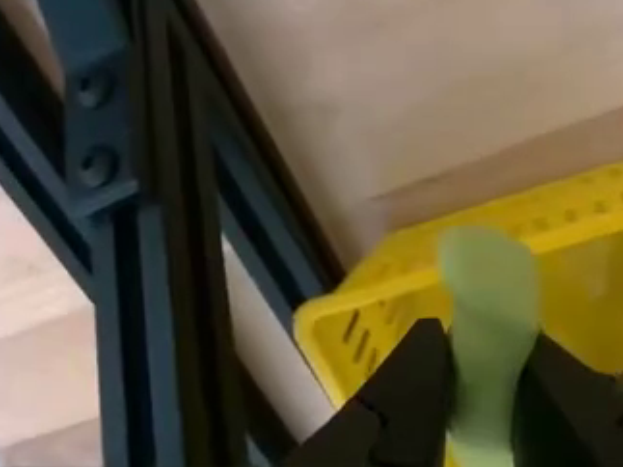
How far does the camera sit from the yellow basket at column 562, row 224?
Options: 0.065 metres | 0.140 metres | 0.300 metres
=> 0.140 metres
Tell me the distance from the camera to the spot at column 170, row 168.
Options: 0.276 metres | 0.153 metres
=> 0.153 metres
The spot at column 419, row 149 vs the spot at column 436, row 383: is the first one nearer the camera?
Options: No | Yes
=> No
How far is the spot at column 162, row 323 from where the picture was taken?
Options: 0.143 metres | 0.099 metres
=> 0.143 metres
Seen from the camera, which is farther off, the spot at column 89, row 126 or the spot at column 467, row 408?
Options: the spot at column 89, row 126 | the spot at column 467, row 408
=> the spot at column 89, row 126
